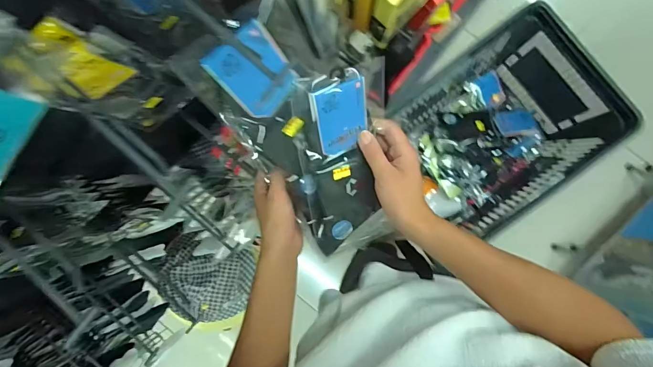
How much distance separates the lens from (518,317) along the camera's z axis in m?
0.404

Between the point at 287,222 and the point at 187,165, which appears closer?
the point at 287,222

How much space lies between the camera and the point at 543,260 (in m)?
1.510

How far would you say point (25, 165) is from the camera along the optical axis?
0.666 m

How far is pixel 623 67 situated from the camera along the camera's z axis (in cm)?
157.2

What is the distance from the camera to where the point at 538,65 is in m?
0.855

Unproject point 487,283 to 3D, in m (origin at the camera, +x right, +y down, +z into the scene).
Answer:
(0.178, 0.111, 0.414)

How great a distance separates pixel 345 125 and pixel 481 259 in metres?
0.212

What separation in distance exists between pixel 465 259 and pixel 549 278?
0.272 ft

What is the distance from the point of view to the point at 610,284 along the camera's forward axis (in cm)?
111.1

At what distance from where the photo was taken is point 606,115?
2.509ft

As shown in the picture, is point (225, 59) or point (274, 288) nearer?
point (225, 59)

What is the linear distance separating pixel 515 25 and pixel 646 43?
3.853 ft

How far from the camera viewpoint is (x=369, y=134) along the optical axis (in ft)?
1.423

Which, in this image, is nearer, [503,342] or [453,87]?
[503,342]

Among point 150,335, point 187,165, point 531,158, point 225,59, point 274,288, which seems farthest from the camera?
point 150,335

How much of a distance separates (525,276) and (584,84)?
22.58 inches

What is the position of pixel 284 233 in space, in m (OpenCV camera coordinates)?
(-0.050, 0.060, 0.452)

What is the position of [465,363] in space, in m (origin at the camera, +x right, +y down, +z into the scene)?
(0.125, 0.162, 0.336)

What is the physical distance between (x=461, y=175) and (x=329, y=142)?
1.894 feet

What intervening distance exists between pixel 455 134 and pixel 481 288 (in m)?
0.593

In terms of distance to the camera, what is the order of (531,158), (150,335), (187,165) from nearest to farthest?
(187,165) → (531,158) → (150,335)

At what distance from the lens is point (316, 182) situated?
44.9 centimetres
